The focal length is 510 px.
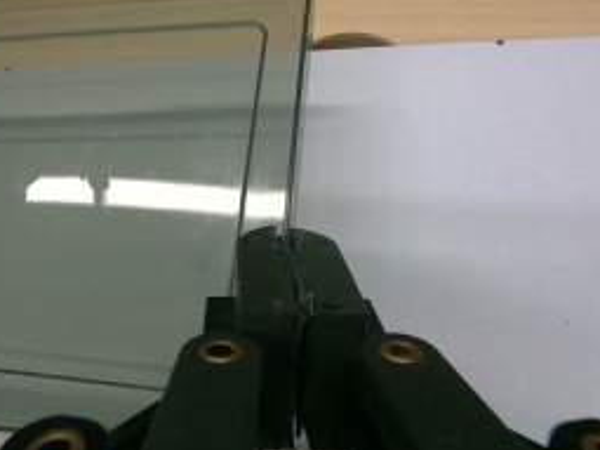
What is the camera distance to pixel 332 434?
0.258 ft

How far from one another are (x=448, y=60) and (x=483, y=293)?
0.284 feet

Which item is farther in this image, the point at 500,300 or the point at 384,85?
the point at 384,85

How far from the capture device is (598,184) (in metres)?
0.155

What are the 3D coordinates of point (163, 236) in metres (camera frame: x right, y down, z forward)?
(-0.043, 0.004, 0.158)

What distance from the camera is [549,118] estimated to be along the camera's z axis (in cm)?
16.8

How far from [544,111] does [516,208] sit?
0.123 feet

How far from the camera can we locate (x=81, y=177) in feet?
0.573

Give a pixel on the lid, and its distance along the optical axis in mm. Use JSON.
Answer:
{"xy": [10, 194], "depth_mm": 174}

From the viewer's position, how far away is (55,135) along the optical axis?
0.617ft

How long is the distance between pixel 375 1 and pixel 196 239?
0.155 meters

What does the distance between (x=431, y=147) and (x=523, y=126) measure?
28 mm

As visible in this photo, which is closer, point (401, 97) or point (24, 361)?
point (24, 361)

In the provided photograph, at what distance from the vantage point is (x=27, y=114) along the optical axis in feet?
0.643

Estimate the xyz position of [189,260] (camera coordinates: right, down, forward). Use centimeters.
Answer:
(-3.3, 1.1, 14.9)

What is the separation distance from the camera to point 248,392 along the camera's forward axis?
0.063 meters

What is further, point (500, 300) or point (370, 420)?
point (500, 300)

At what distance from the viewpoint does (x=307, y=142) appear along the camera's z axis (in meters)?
0.173
